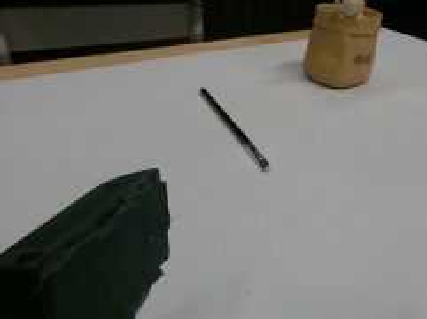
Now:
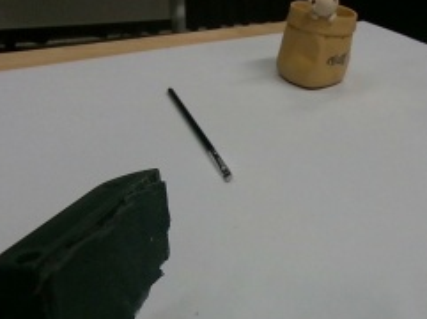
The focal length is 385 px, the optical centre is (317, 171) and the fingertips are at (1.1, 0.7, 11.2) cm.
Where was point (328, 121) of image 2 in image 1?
[357, 117]
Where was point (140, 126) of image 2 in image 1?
[176, 122]
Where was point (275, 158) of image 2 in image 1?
[309, 151]
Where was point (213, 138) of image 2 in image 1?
[248, 132]
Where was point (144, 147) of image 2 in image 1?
[180, 142]
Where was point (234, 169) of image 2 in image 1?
[272, 159]
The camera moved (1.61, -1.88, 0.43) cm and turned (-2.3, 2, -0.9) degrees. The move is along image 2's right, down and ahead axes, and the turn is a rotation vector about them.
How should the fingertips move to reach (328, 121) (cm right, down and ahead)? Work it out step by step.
Same point in image 1: (357, 117)
Lens distortion: small
Without the rotation = (357, 117) rotated by (2.3, -2, 0.9) degrees = (345, 102)
Parallax in y = 102 - 121 = -19 px
Pixels from centre = 102 - 171 = -69 px
Depth = (focal length * move down - pixels from centre * move ahead) / parallax = (385 * (-1.88) - (-69) * 0.43) / (-19) = (-723.8 - (-29.67)) / (-19) = -694.13 / (-19) = 36.5 cm
Right of the camera = (x - centre x) * depth / focal length = (328 - 317) * 36.5 / 385 = 1.0 cm
Down from the camera = (y - centre y) * depth / focal length = (121 - 171) * 36.5 / 385 = -4.7 cm
From the fingertips = (right, down, depth) - fingertips = (1.0, -4.7, 36.5) - (1.1, 0.7, 11.2) = (-0.1, -5.4, 25.3) cm
If I closed now, would that point be between the fingertips? no
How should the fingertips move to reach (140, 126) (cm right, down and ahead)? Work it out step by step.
Same point in image 1: (176, 122)
Lens distortion: small
Without the rotation = (176, 122) rotated by (2.3, -2, 0.9) degrees = (161, 103)
Parallax in y = 103 - 126 = -23 px
Pixels from centre = 103 - 171 = -68 px
Depth = (focal length * move down - pixels from centre * move ahead) / parallax = (385 * (-1.88) - (-68) * 0.43) / (-23) = (-723.8 - (-29.24)) / (-23) = -694.56 / (-23) = 30.2 cm
Right of the camera = (x - centre x) * depth / focal length = (140 - 317) * 30.2 / 385 = -13.9 cm
Down from the camera = (y - centre y) * depth / focal length = (126 - 171) * 30.2 / 385 = -3.5 cm
From the fingertips = (right, down, depth) - fingertips = (-13.9, -3.5, 30.2) - (1.1, 0.7, 11.2) = (-15.0, -4.2, 19.0) cm
If I closed now, would that point be between the fingertips? no
